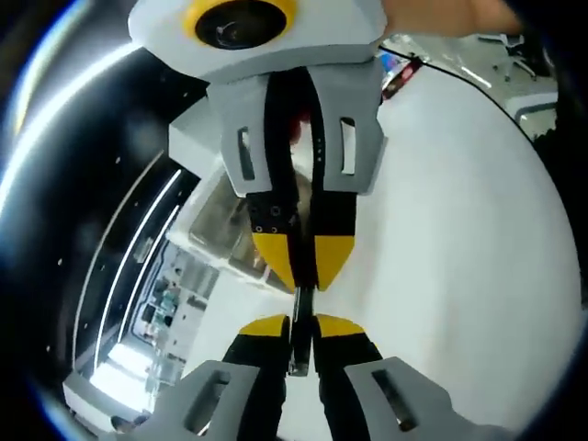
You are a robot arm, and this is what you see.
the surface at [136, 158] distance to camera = 190.3 centimeters
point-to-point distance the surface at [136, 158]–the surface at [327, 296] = 301.5 centimeters
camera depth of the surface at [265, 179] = 8.4 centimeters
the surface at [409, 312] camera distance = 9.6 centimeters
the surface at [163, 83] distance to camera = 145.1 centimeters
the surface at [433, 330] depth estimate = 7.3 centimeters
